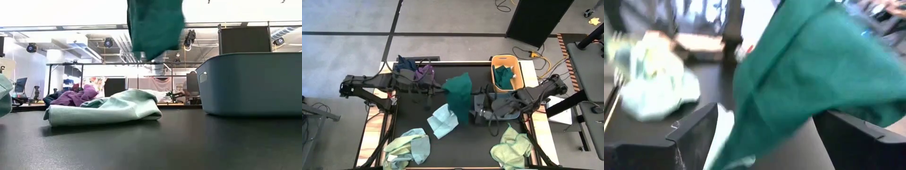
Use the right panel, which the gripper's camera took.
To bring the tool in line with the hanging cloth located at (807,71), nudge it right.
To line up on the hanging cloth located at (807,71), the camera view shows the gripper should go up.
